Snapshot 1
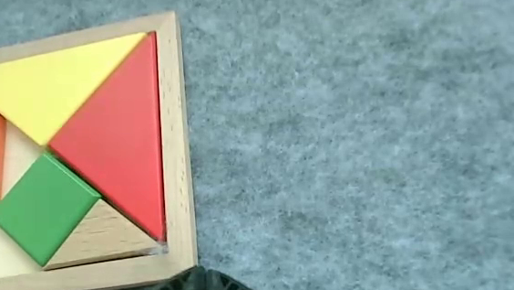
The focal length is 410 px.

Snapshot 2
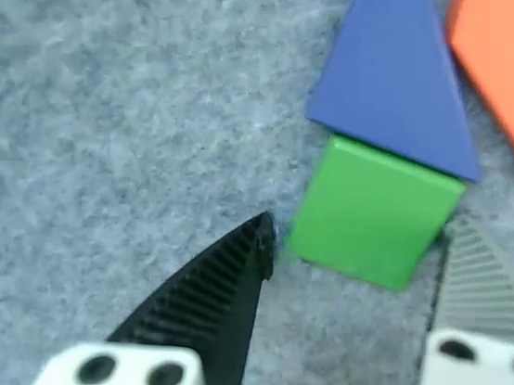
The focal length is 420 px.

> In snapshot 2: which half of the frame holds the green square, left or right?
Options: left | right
right
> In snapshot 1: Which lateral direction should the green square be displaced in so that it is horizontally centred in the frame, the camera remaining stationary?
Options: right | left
right
